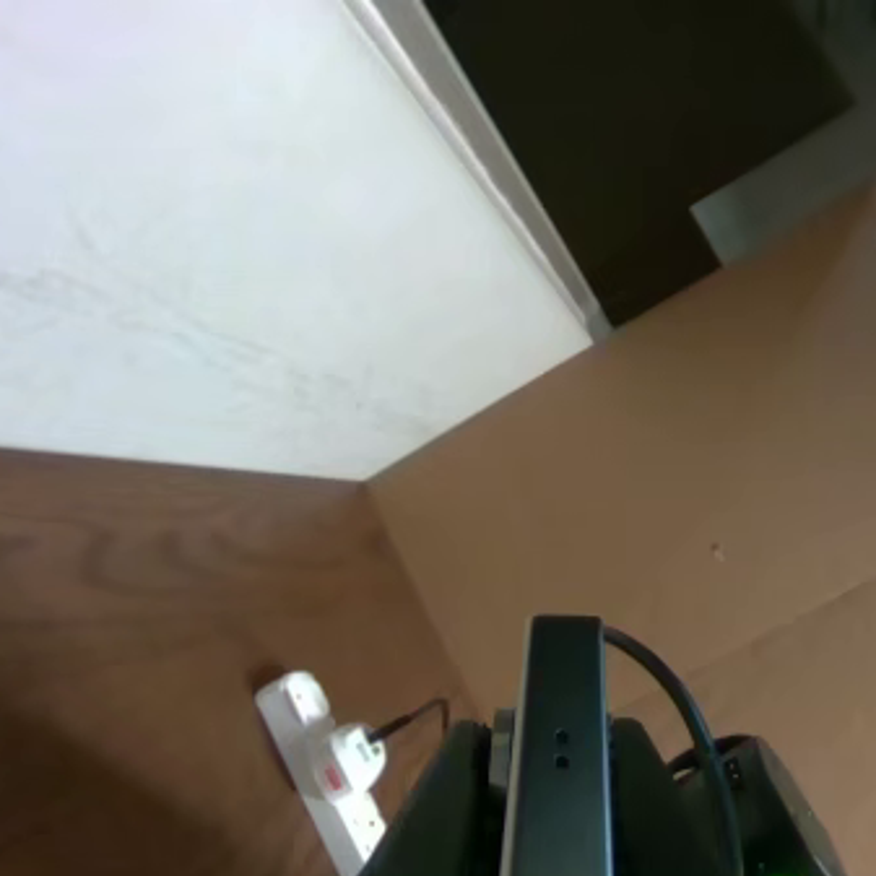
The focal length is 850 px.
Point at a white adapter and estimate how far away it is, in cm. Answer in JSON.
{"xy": [331, 755], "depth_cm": 63.2}
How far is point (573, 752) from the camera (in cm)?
8.1
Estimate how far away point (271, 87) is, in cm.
37.9
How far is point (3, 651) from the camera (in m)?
0.47
